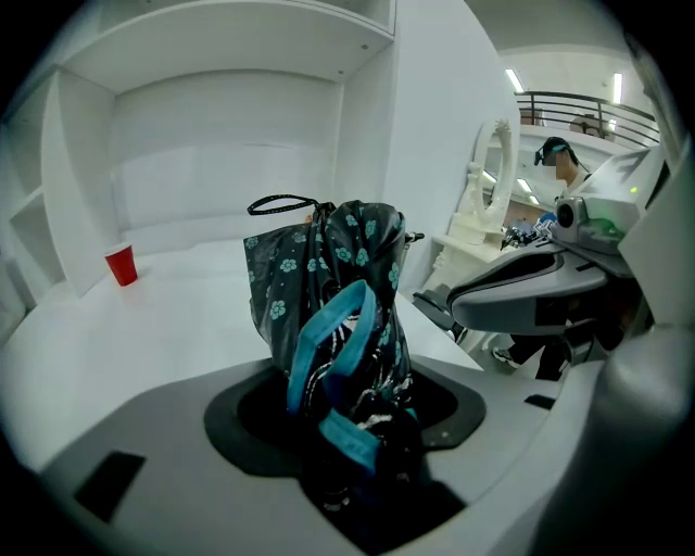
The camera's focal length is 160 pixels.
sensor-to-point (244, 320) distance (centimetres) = 20.2
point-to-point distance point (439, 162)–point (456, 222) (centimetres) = 36.3
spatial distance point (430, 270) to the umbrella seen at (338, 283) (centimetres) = 106.2
